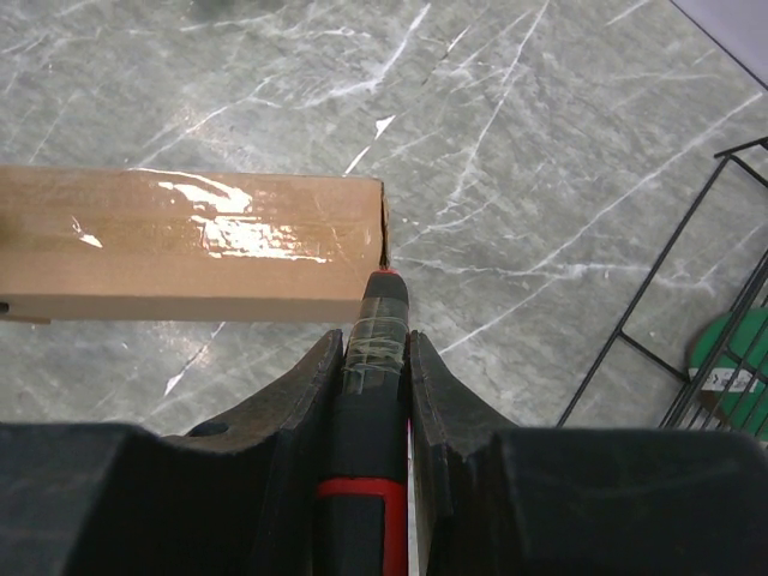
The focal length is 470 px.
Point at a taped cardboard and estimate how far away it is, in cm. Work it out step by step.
Position in the image: (102, 245)
Edges: (193, 174), (193, 319)
Apparent size = 319 − 174 = 145 px
Actual size ≈ 7.3 cm
Distance from the camera = focal length × actual size ÷ apparent size = 470 × 7.3 ÷ 145 = 23.7 cm
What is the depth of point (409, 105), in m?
0.442
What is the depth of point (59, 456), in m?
0.032
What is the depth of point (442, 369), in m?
0.113
